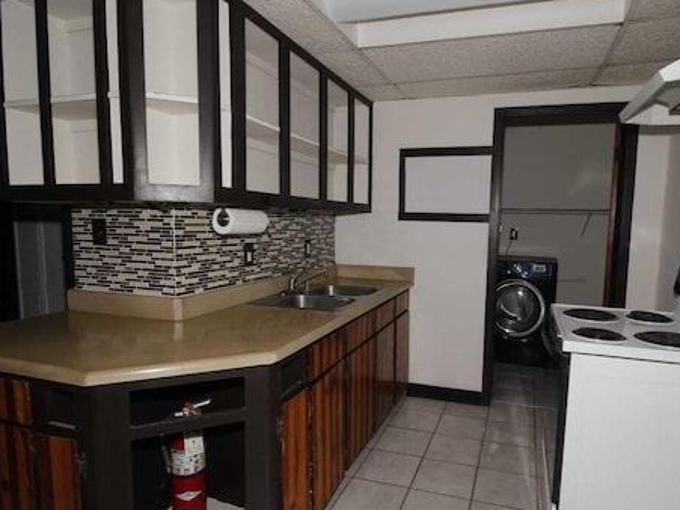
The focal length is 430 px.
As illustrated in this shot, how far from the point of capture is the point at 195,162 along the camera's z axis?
176 cm

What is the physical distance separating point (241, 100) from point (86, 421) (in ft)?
4.04

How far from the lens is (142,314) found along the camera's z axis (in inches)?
79.4

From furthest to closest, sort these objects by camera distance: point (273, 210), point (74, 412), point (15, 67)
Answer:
point (273, 210) → point (15, 67) → point (74, 412)

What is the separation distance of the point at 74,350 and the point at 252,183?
2.92 feet

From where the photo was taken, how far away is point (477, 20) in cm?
196

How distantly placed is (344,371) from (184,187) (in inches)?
42.4

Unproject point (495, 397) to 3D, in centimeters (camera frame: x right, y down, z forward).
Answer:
(121, 111, 320)

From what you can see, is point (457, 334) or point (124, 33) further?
point (457, 334)

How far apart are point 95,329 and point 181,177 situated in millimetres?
694

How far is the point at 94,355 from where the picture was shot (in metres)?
1.46

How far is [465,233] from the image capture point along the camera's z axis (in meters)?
3.00

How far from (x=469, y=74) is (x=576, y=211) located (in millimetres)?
2290

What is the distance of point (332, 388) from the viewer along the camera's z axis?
1.94 m

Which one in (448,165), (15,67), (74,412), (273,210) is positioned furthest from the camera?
(448,165)

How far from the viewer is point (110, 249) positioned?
2119 mm

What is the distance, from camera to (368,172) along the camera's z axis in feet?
10.5

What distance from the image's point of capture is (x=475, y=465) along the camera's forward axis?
230cm

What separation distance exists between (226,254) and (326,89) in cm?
106

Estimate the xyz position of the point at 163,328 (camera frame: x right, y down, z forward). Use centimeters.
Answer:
(-71, 30, 184)

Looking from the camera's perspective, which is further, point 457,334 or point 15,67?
point 457,334

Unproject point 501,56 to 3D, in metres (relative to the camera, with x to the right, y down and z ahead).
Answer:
(0.85, -1.03, 2.20)

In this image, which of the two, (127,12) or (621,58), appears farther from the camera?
(621,58)
